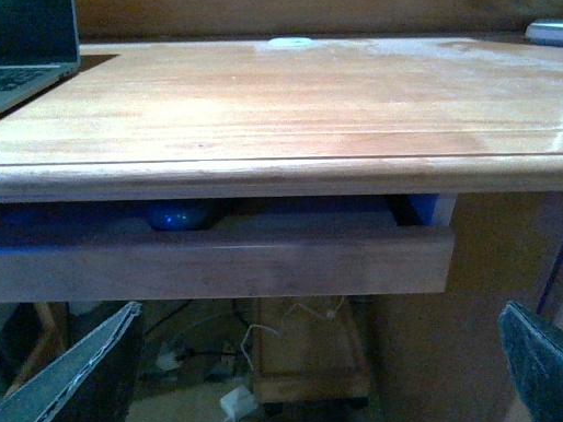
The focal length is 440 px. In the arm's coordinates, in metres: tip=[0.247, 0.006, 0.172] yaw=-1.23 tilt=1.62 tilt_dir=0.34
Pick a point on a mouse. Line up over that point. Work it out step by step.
Mouse: at (182, 215)
Spot straight below the gripper: (316, 418)
Offset right in the image: about -0.080 m
Offset up in the image: about 0.191 m
Image right, in the arm's axes = (cos(yaw), sin(yaw)) = (cos(-1.23), sin(-1.23)) = (0.334, -0.942)
Image up, in the arm's axes = (-sin(yaw), cos(yaw)) = (0.942, 0.334)
Move = offset right * image right + offset up * image up = -0.080 * (0.334, -0.942) + 0.191 * (0.942, 0.334) = (0.153, 0.139) m
New position = tip + move = (0.247, 0.006) + (0.153, 0.139) = (0.400, 0.145) m
Distance to move = sqrt(0.153^2 + 0.139^2) = 0.207 m
Lined up before the move (within 0.02 m)? 0.207 >= 0.02, so no
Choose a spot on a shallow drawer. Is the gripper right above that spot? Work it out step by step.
Shallow drawer: at (196, 266)
Spot straight below the gripper: (316, 418)
Offset right in the image: about -0.072 m
Offset up in the image: about 0.182 m
Image right, in the arm's axes = (cos(yaw), sin(yaw)) = (cos(-1.23), sin(-1.23)) = (0.334, -0.942)
Image up, in the arm's axes = (-sin(yaw), cos(yaw)) = (0.942, 0.334)
Move = offset right * image right + offset up * image up = -0.072 * (0.334, -0.942) + 0.182 * (0.942, 0.334) = (0.147, 0.129) m
New position = tip + move = (0.247, 0.006) + (0.147, 0.129) = (0.394, 0.135) m
Distance to move = sqrt(0.147^2 + 0.129^2) = 0.196 m
Lined up (within 0.02 m)? 0.196 >= 0.02, so no
